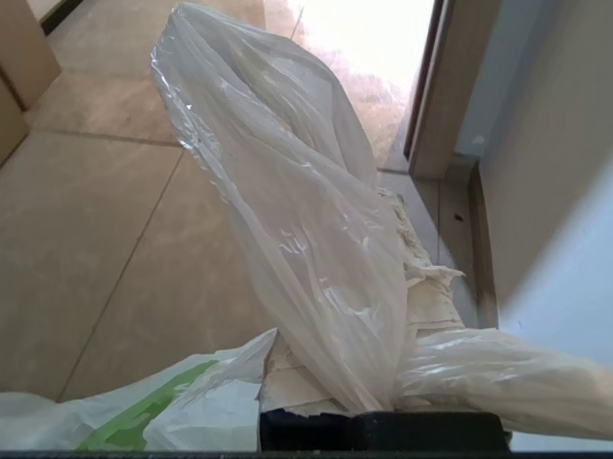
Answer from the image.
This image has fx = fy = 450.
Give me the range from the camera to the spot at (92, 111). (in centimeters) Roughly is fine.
120 cm
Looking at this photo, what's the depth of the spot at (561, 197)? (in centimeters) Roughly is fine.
58 cm
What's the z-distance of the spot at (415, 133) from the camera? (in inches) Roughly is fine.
39 in
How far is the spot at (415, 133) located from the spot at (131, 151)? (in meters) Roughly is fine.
0.67 m
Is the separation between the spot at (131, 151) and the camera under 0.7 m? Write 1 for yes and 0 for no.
0
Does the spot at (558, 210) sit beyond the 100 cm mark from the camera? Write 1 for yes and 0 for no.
0
